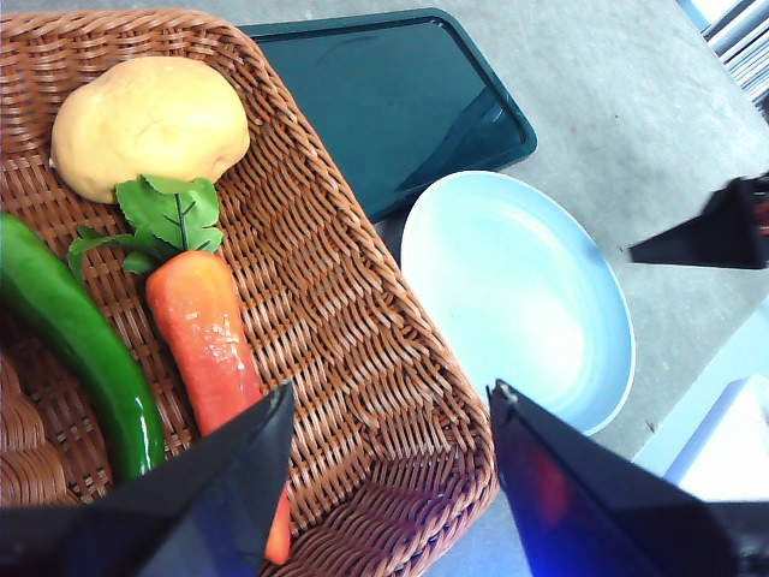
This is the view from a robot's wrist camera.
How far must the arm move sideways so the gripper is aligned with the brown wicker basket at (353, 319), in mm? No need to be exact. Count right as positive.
-21
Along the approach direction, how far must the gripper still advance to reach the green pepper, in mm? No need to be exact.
94
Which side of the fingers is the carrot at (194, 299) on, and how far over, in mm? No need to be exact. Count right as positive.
-88
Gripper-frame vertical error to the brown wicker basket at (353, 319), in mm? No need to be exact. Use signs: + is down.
45
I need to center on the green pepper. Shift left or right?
left
